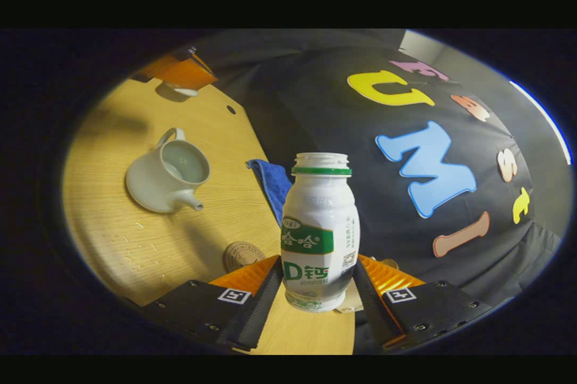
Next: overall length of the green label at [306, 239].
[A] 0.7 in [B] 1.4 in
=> [B] 1.4 in
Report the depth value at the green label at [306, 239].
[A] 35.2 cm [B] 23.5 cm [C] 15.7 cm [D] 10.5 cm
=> [D] 10.5 cm
